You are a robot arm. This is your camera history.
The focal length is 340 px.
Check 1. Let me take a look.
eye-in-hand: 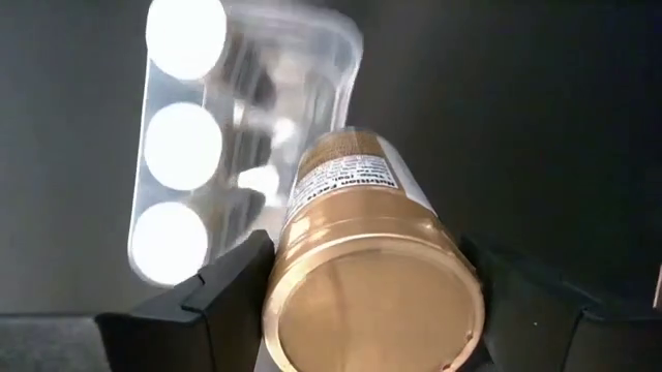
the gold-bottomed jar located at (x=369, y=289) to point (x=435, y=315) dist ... 1.9 cm
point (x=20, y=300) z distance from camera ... 31.9 cm
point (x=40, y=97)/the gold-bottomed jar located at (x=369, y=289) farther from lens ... point (x=40, y=97)
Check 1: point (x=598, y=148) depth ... 31.9 cm
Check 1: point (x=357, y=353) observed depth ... 9.2 cm
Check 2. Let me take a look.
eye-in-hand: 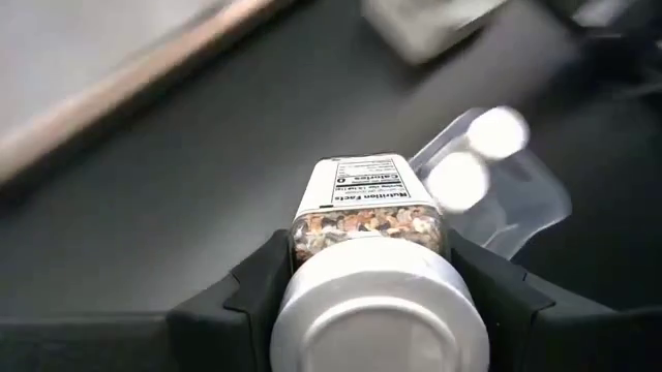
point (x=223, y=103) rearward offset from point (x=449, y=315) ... 31.4 cm
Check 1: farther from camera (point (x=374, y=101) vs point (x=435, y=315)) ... point (x=374, y=101)
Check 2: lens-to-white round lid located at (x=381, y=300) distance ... 6.6 cm
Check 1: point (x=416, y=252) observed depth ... 8.3 cm
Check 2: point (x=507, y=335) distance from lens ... 6.5 cm
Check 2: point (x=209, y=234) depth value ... 33.9 cm
